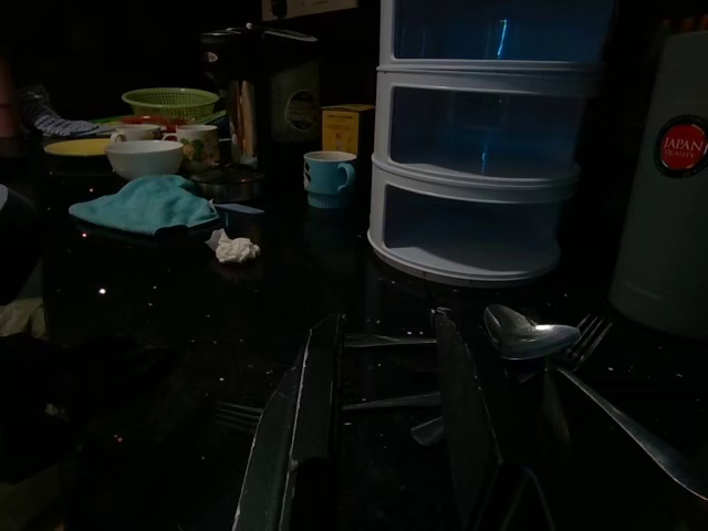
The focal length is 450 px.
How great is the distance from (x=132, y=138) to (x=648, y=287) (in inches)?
35.01

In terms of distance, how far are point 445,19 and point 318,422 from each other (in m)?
0.524

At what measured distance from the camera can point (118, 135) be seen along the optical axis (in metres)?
0.857

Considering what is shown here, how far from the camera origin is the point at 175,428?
0.269 metres

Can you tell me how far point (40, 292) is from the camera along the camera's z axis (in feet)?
1.416

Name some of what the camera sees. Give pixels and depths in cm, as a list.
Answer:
- spoon bowl (530, 333): 34.5 cm

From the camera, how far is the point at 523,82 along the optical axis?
15.14 inches

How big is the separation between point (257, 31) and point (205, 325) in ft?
1.586

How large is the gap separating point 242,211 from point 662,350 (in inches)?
21.05

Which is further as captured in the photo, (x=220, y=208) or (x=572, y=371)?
(x=220, y=208)

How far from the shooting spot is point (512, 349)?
334 mm

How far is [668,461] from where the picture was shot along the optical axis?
0.262 metres

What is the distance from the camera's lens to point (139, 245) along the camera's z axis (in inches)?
21.40

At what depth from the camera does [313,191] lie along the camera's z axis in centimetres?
69.1

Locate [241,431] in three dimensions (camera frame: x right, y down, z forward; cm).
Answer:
(-6.7, 10.6, 26.8)

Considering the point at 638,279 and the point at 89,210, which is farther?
the point at 89,210

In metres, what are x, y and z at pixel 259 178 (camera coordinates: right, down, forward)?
(-0.156, -0.128, 0.742)

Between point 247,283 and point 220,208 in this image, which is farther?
point 220,208
